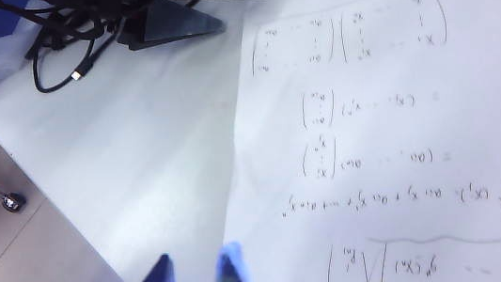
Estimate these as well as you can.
Right now, the paper at (381, 199) is 19.8 cm from the gripper tips.
